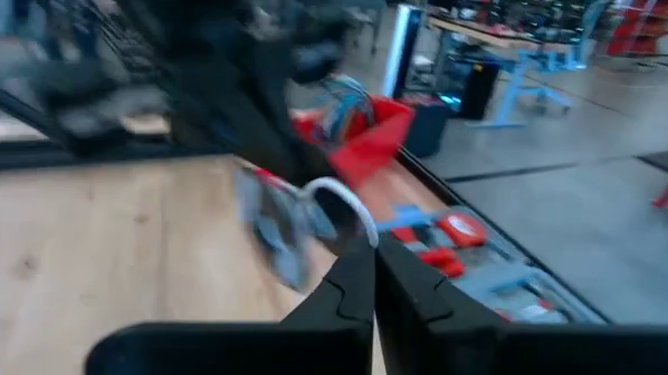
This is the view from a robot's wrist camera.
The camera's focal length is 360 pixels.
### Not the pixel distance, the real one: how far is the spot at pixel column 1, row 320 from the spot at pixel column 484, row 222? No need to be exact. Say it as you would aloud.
Fifty-three centimetres.

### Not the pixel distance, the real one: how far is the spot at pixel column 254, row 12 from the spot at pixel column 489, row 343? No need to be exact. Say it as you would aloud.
Twenty centimetres.

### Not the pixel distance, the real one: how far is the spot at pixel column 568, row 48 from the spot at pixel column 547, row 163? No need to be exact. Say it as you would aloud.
One hundred eleven centimetres.

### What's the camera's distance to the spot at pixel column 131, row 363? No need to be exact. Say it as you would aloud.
Four centimetres.

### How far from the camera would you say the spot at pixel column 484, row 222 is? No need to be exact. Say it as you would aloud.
Fifty centimetres.

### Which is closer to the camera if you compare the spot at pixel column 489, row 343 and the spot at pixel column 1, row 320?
The spot at pixel column 489, row 343.

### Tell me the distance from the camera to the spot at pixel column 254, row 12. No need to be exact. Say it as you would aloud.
Nineteen centimetres.

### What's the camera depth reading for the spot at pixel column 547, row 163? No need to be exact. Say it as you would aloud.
Two hundred sixty-two centimetres.

